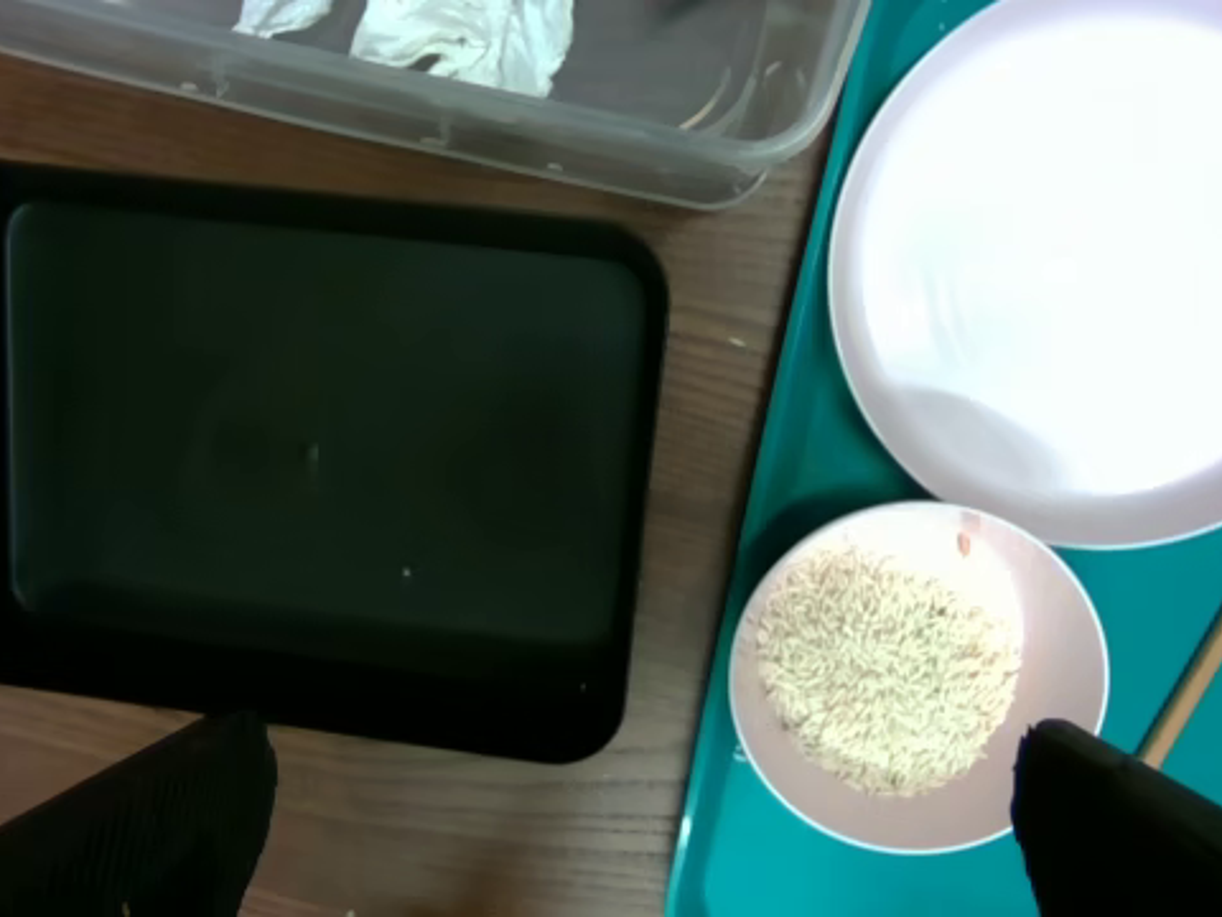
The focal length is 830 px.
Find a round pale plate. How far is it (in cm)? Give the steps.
Position in the image: (1009, 571)
Opposite edges: (791, 809), (1032, 540)
Span in the image = sqrt((1032 - 791)**2 + (809 - 540)**2) = 361 px
Real span ~ 12.1 cm
Distance = focal length * real span / span in the image = 830 * 12.1 / 361 = 27.8 cm
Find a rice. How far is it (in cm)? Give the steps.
Position in the image: (889, 661)
Opposite edges: (757, 614), (993, 729)
Span in the image = sqrt((993 - 757)**2 + (729 - 614)**2) = 263 px
Real span ~ 9.3 cm
Distance = focal length * real span / span in the image = 830 * 9.3 / 263 = 29.3 cm
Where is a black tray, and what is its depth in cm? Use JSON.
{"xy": [273, 406], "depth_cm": 31.7}
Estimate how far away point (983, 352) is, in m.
0.290
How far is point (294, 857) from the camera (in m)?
0.350
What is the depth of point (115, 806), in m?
0.069
